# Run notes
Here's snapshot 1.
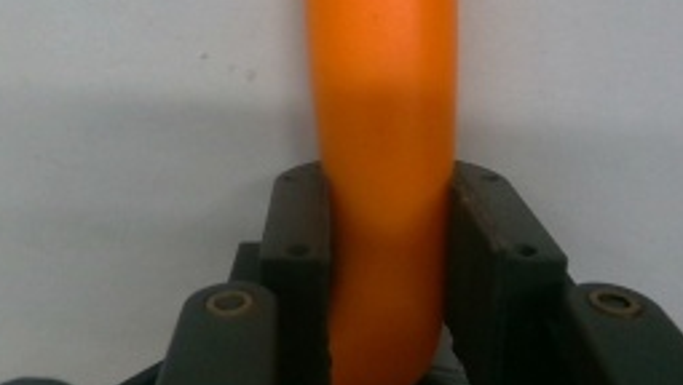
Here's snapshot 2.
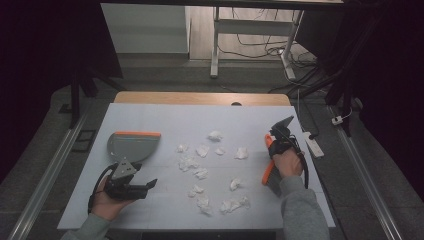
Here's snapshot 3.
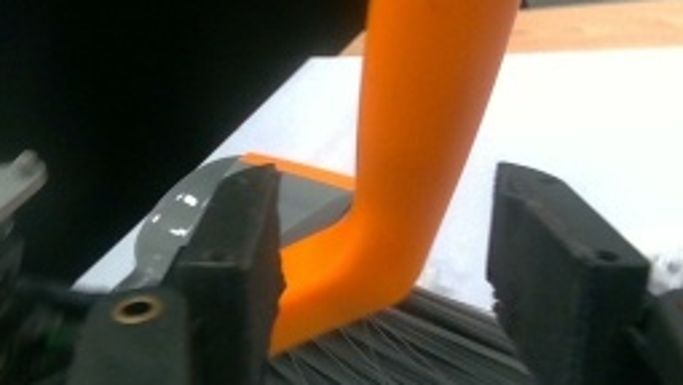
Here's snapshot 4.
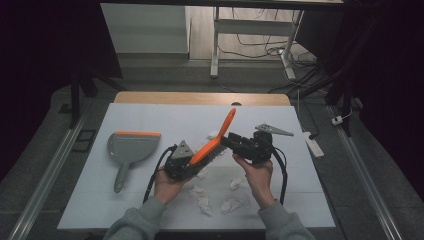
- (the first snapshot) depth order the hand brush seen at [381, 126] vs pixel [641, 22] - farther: pixel [641, 22]
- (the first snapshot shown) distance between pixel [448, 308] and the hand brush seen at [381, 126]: 3.0 centimeters
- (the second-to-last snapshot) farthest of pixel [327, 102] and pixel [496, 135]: pixel [327, 102]
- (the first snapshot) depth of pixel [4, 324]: 10.8 centimeters
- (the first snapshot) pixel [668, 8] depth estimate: 10.4 centimeters
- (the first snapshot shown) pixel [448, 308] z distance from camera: 8.9 centimeters
